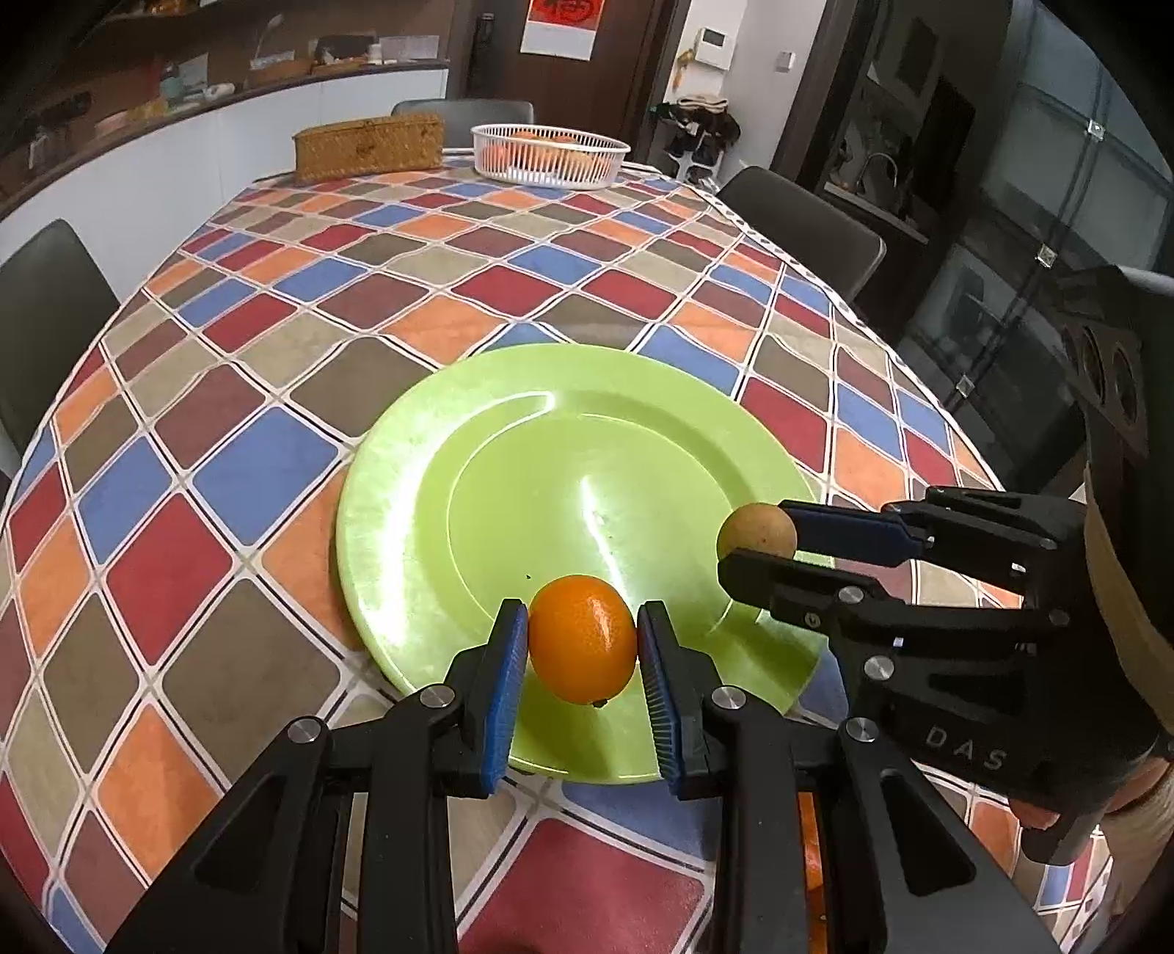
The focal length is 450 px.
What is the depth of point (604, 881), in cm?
11.2
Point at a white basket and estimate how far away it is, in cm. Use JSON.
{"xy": [588, 160], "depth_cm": 54.8}
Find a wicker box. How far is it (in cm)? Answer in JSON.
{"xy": [389, 144], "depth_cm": 50.5}
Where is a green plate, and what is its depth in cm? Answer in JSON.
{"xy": [527, 465], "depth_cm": 20.9}
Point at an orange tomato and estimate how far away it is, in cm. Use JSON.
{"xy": [580, 624], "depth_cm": 11.5}
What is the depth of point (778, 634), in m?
0.167
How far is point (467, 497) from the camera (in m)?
0.191
